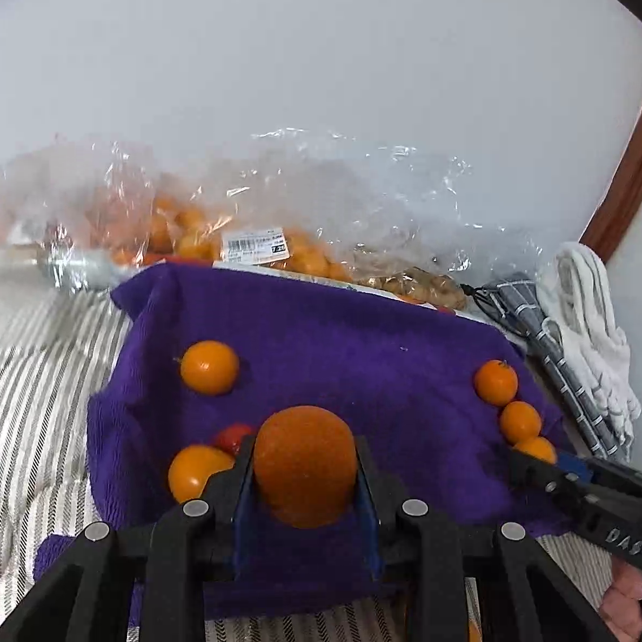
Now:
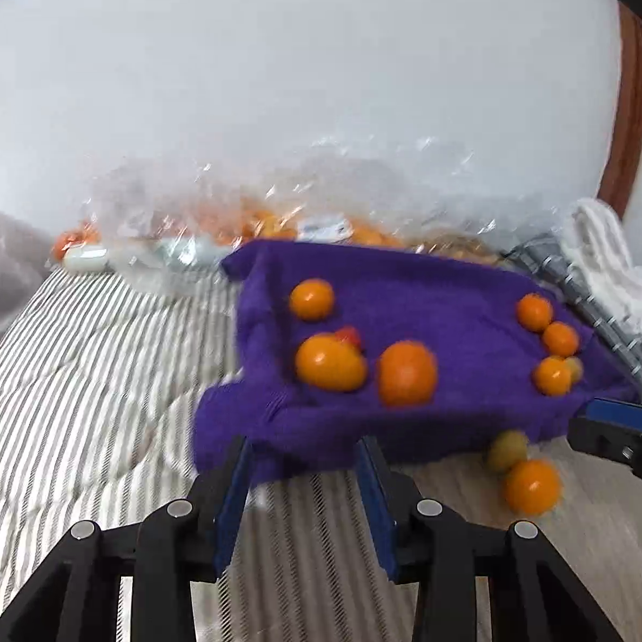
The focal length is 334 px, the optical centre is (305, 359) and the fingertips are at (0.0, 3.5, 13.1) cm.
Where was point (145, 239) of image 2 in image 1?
[38, 249]
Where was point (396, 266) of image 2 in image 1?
[334, 311]
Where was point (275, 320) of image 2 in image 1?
[142, 418]
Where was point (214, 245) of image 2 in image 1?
[112, 265]
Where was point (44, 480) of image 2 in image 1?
out of view
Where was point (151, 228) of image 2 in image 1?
[45, 235]
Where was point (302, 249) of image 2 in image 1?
[217, 279]
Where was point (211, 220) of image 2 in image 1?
[114, 230]
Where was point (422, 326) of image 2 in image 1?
[355, 401]
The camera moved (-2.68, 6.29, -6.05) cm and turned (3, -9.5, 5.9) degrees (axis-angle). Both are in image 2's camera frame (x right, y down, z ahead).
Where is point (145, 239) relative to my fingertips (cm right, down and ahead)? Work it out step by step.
Match in image 1: (38, 249)
Lens distortion: significant, but it mostly cancels in the depth
Corrected for the turn = (38, 249) rotated by (-3, 9.5, -5.9) degrees = (114, 301)
Disparity in y = 301 - 239 = 62 px
Pixels from centre = 301 - 359 = -58 px
Depth = (focal length * move down - pixels from centre * move ahead) / disparity = (334 * 6.29 - (-58) * (-6.05)) / 62 = (2100.86 - 350.9) / 62 = 1749.96 / 62 = 28.2 cm
Right of the camera ~ -15.5 cm
Down from the camera ~ -11.6 cm
Offset = (right, down, depth) - fingertips = (-15.5, -11.6, 28.2) - (0.0, 3.5, 13.1) = (-15.5, -15.1, 15.1) cm
Between the fingers? no
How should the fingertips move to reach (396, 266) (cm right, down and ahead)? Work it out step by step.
Match in image 1: (334, 311)
Lens distortion: too large to triangulate
Depth by eye ~ 31.3 cm
Right of the camera ~ 9.1 cm
Down from the camera ~ -9.2 cm
Offset = (right, down, depth) - fingertips = (9.1, -9.2, 31.3) - (0.0, 3.5, 13.1) = (9.1, -12.7, 18.2) cm
Between the fingers? no
